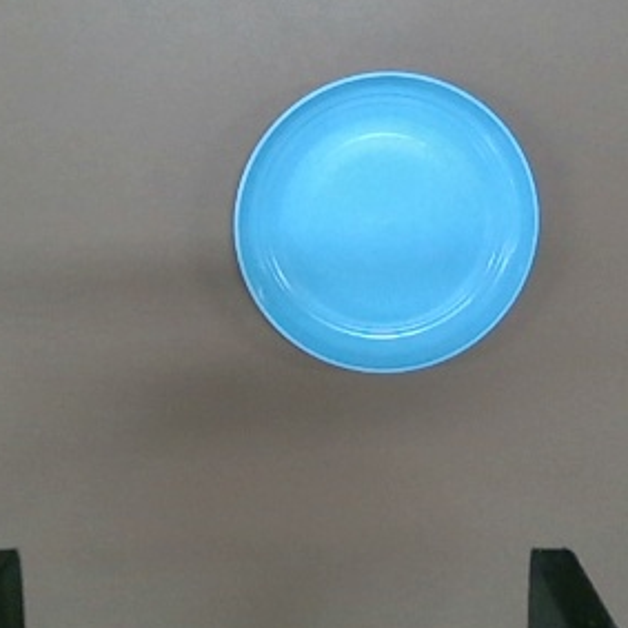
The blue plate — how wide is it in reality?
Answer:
Around 197 mm, I'd say.
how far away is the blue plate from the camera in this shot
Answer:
It's about 572 mm away.
